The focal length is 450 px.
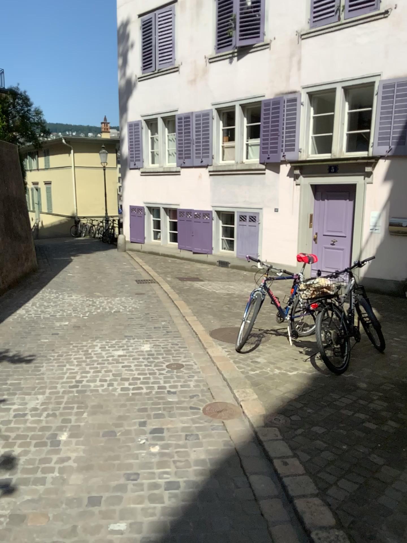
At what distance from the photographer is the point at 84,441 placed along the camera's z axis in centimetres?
289

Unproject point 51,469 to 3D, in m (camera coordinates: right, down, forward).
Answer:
(-0.88, 1.14, 2.58)

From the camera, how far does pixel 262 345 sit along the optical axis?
496 cm

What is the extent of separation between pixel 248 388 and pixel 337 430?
912 millimetres

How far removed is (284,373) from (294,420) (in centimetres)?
94

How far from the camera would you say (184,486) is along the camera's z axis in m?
2.47

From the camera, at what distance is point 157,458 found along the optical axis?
2730mm

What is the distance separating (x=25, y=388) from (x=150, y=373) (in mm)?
1068

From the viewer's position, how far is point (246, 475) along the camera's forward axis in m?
2.59

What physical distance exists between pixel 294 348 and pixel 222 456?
233 cm

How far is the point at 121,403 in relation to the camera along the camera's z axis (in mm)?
3484

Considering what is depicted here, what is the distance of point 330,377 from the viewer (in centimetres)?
407

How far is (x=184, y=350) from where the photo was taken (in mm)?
4789

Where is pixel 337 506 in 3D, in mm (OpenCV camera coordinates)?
(673, 1201, 2275)

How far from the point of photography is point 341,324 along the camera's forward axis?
4469 millimetres

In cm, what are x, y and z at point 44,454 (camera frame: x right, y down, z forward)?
(-97, 112, 273)

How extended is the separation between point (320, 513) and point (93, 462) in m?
1.31
